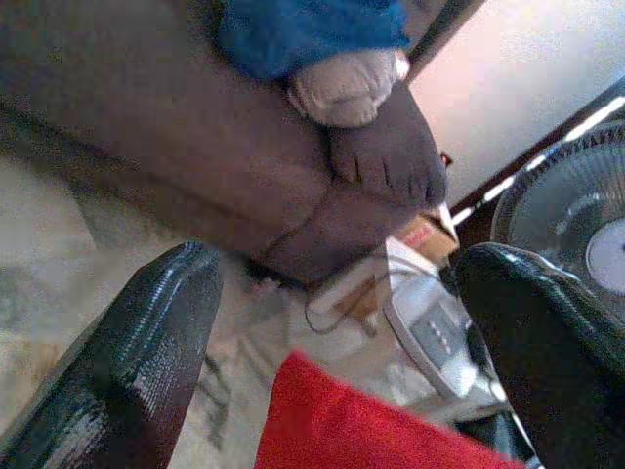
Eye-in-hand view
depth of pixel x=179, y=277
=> 3.0 inches.
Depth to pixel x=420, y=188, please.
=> 31.2 inches.
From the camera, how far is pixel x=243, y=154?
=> 28.2 inches.
